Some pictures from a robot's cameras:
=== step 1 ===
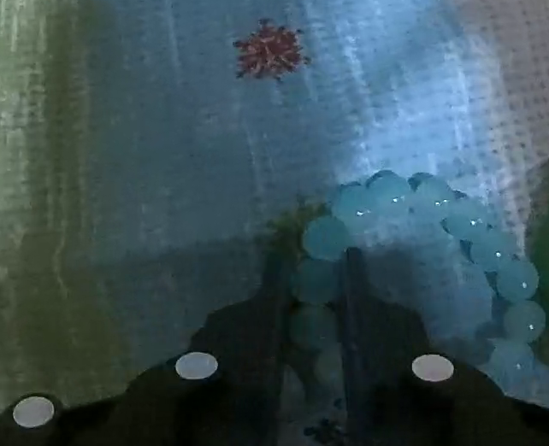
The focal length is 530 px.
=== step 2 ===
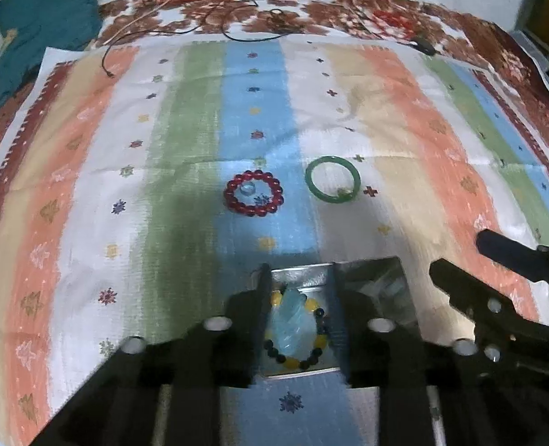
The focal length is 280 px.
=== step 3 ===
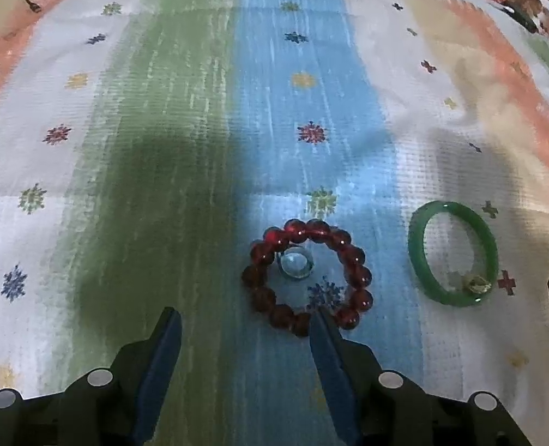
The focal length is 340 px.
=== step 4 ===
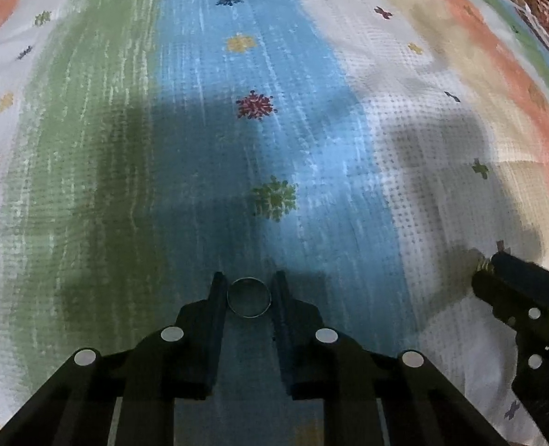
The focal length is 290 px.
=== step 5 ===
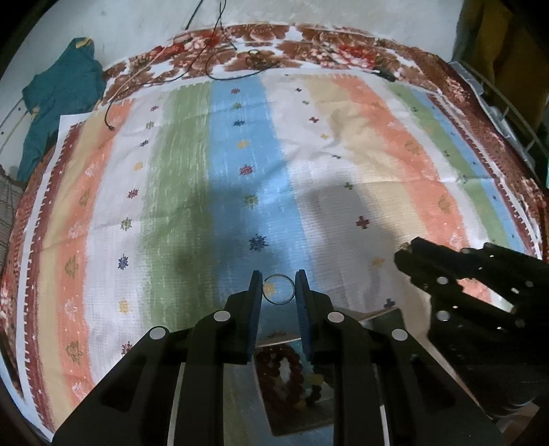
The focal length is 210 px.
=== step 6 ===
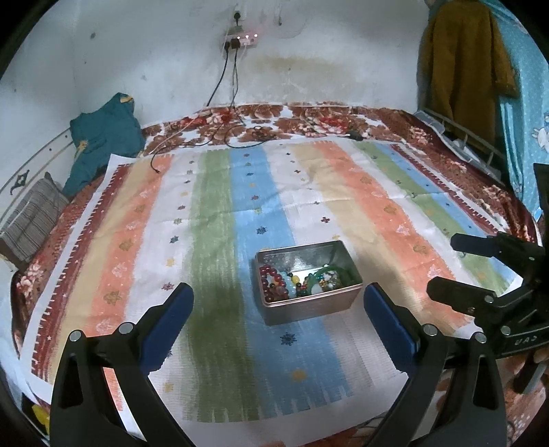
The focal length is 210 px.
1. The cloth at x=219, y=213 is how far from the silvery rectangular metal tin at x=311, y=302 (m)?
0.303
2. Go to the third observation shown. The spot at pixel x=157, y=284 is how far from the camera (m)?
0.170
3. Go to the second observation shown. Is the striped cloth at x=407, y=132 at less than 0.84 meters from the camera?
yes
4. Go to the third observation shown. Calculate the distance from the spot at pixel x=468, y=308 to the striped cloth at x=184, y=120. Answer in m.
0.230
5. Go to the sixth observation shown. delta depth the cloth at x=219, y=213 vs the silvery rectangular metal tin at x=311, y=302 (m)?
0.210
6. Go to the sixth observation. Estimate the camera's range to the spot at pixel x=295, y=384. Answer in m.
0.211
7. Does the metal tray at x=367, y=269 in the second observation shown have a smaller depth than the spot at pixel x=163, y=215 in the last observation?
yes
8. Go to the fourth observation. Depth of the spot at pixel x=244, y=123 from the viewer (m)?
0.143
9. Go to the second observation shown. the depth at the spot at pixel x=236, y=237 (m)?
0.315
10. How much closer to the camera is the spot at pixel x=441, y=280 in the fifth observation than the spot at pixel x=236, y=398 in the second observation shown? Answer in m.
0.130
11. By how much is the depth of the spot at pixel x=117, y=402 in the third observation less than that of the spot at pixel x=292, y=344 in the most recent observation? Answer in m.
0.193
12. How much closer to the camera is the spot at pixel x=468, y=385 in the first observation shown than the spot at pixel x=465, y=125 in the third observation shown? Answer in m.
0.178
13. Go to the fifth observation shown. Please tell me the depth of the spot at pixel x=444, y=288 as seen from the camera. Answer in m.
0.089
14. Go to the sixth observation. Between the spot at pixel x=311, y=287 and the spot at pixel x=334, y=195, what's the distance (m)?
0.271
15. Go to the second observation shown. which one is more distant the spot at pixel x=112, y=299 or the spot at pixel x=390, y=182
spot at pixel x=390, y=182
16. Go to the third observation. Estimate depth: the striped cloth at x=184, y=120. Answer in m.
0.220
